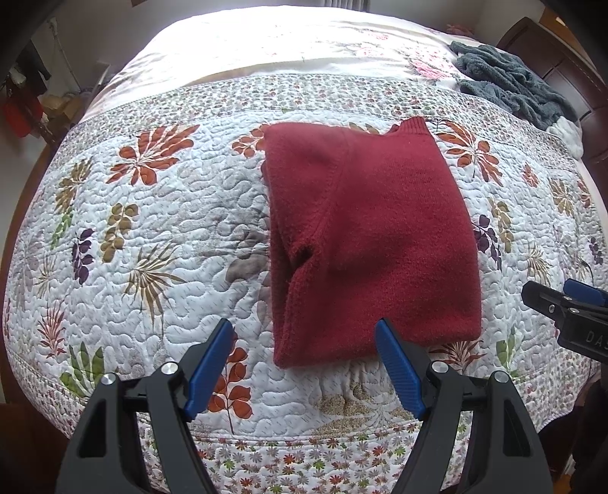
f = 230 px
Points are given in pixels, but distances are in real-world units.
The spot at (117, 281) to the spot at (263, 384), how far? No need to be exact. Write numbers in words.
Nine inches
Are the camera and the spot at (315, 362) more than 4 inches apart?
Yep
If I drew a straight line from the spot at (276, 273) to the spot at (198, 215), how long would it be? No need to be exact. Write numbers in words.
Six inches
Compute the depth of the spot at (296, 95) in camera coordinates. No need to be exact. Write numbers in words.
Fifteen inches
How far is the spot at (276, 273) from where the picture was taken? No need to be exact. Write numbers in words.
Eight inches
